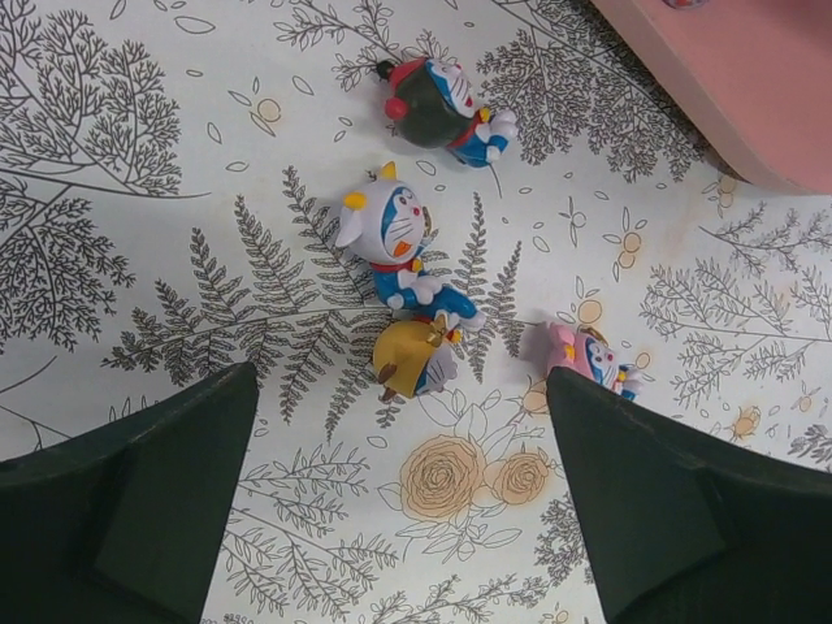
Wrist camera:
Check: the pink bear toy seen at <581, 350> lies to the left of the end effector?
no

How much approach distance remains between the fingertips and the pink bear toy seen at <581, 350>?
1.5in

